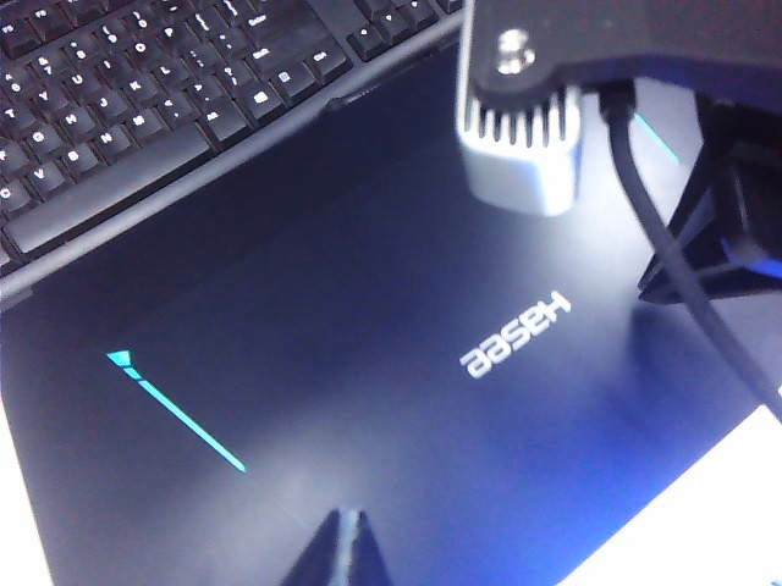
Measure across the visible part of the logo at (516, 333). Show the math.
Physical size: about 5.8 cm
Edge pixels: (466, 370), (565, 298)
Size in the image = sqrt((565 - 466)^2 + (370 - 298)^2) = 122 px
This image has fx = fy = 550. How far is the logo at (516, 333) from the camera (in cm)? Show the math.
Depth = focal length * physical size / size in the image = 550 * 5.8 / 122 = 26.1 cm
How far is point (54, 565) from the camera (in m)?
0.22
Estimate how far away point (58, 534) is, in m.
0.22
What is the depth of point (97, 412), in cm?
24.1
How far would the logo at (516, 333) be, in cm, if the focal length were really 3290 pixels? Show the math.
Depth = focal length * physical size / size in the image = 3290 * 5.8 / 122 = 156.4 cm
